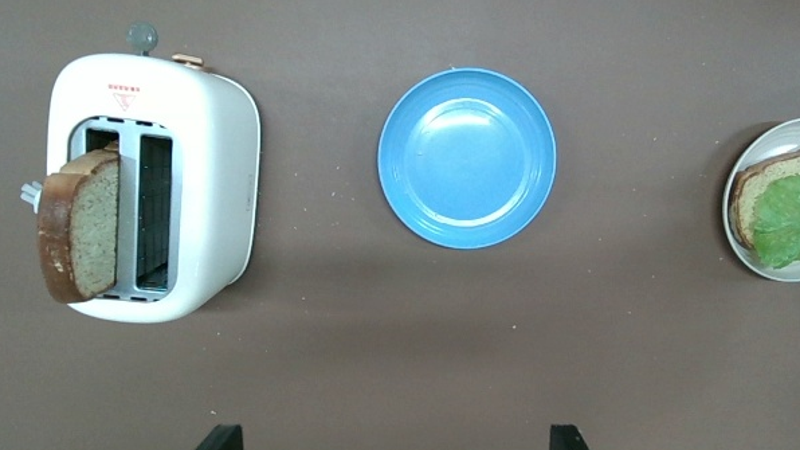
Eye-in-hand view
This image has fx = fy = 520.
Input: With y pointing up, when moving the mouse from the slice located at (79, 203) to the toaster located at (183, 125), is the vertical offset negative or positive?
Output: positive
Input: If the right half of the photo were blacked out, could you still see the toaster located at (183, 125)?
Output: yes
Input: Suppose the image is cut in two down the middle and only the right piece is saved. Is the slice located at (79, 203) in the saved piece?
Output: no
